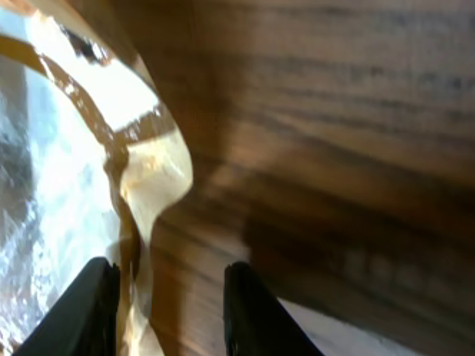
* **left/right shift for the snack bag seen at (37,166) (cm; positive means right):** -2.8
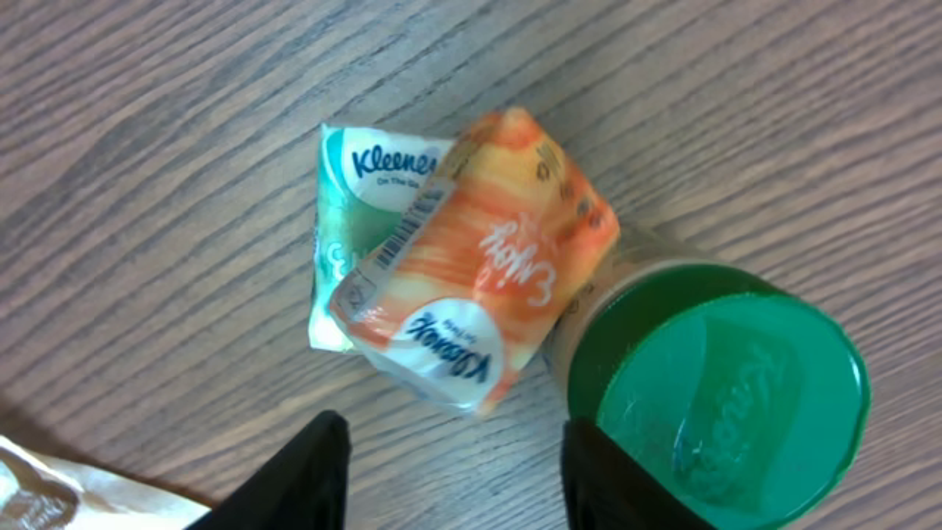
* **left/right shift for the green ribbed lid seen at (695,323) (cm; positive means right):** 5.5
